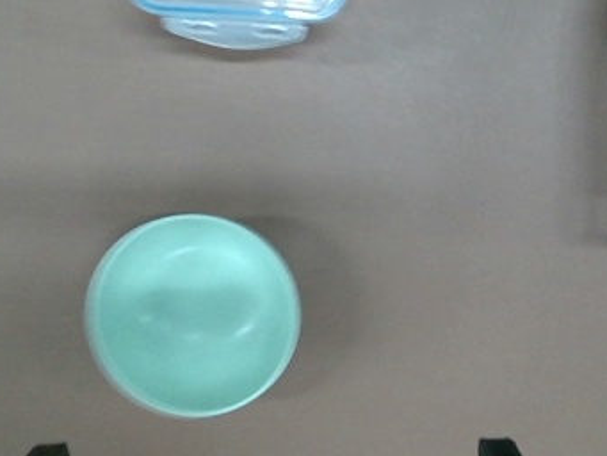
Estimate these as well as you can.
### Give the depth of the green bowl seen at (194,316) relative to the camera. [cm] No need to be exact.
49 cm.

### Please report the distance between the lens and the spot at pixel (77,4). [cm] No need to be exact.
46 cm.

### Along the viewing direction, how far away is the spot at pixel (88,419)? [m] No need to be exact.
0.51 m.

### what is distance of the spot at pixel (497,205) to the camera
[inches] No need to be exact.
19 in.

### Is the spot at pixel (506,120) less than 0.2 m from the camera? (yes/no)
No.

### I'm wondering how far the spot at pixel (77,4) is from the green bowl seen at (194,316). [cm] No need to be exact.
23 cm.

